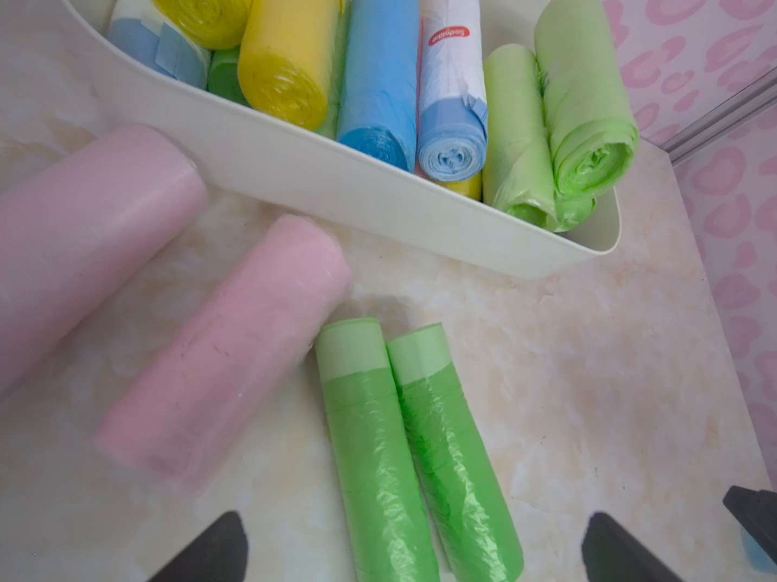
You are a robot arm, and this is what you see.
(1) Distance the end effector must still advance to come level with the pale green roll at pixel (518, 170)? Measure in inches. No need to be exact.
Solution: about 7 inches
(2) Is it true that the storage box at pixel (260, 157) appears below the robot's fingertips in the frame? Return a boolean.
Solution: false
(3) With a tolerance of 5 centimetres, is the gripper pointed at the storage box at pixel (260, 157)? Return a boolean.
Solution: false
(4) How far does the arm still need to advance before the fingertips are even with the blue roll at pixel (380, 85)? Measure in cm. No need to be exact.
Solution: about 17 centimetres
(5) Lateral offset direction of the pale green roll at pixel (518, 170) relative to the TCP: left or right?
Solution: right
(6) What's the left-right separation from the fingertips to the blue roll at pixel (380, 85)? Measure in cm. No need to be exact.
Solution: left by 2 centimetres
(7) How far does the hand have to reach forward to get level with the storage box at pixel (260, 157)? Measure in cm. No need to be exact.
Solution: about 14 centimetres
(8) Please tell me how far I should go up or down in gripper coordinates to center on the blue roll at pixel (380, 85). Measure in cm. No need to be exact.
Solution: up by 11 centimetres
